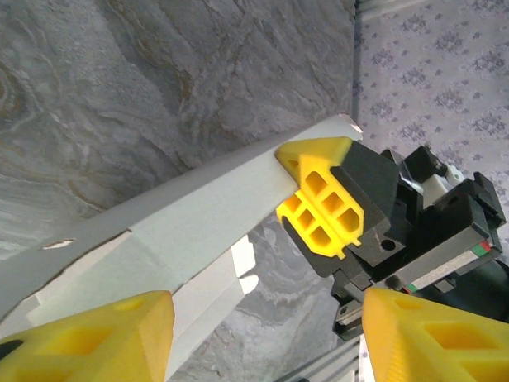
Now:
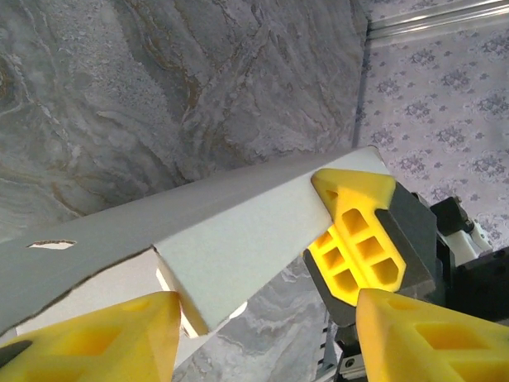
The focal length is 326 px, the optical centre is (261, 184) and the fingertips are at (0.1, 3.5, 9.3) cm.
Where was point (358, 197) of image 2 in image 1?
[314, 160]
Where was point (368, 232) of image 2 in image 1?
[328, 190]
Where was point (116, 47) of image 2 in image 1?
[109, 52]
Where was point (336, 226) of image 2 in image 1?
[303, 191]
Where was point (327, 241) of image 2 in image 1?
[299, 205]
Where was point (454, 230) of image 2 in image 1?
[428, 175]
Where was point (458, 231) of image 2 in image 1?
[431, 176]
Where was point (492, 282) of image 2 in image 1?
[445, 212]
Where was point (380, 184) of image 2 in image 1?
[334, 146]
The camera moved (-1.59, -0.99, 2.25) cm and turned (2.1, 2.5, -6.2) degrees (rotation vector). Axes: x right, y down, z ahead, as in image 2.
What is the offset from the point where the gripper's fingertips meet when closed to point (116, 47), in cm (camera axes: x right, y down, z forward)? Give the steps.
Same point in image 1: (109, 52)
Lens distortion: small
Without the rotation = (109, 52) rotated by (-2.1, -2.5, 6.2) degrees = (109, 47)
Disparity in x = 109 - 116 = -7 px, too small to triangulate
Depth by eye: about 25.0 cm
Right of the camera: about -11.3 cm
Down from the camera: about -10.7 cm
From the fingertips = (right, down, depth) - fingertips = (-11.3, -10.7, 25.0) - (0.1, 3.5, 9.3) = (-11.4, -14.2, 15.7) cm
Is that point where the fingertips would close? no
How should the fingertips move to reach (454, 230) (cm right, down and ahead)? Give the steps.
Same point in image 1: (428, 175)
Lens distortion: small
Without the rotation = (428, 175) rotated by (-2.1, -2.5, 6.2) degrees = (410, 204)
Disparity in x = 410 - 454 = -44 px
Pixels from centre = 410 - 261 = 149 px
Depth = (focal length * move right - pixels from centre * move ahead) / disparity = (326 * (-1.59) - 149 * 2.25) / (-44) = (-518.34 - 335.25) / (-44) = -853.59 / (-44) = 19.4 cm
Right of the camera = (x - centre x) * depth / focal length = (454 - 261) * 19.4 / 326 = 11.5 cm
Down from the camera = (y - centre y) * depth / focal length = (230 - 184) * 19.4 / 326 = 2.7 cm
From the fingertips = (right, down, depth) - fingertips = (11.5, 2.7, 19.4) - (0.1, 3.5, 9.3) = (11.4, -0.8, 10.1) cm
Is that point where the fingertips would close? no
